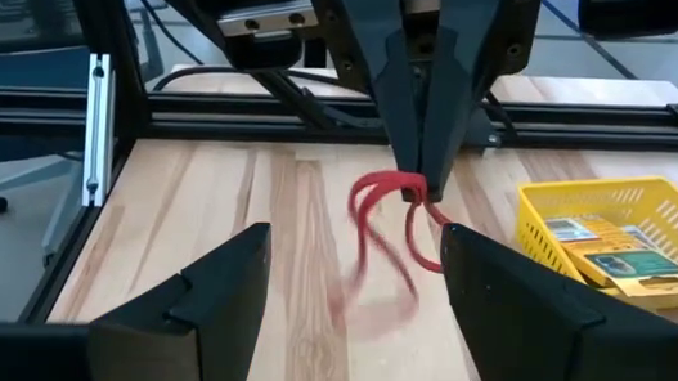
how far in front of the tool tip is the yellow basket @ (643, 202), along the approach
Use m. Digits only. 0.27
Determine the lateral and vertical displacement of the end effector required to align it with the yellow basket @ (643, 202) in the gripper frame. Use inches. right: 12, then down: 5
